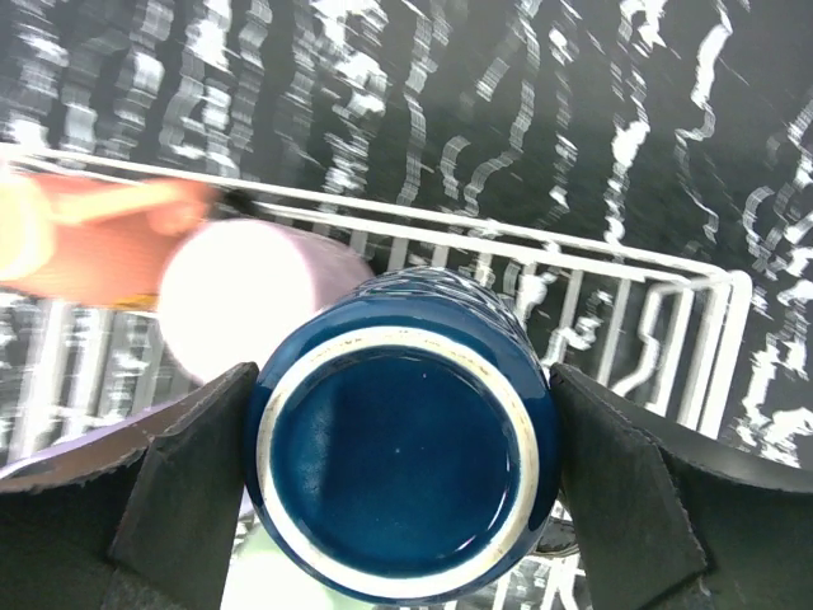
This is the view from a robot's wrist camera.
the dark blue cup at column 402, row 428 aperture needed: 7.8 centimetres
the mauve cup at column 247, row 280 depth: 22.9 centimetres
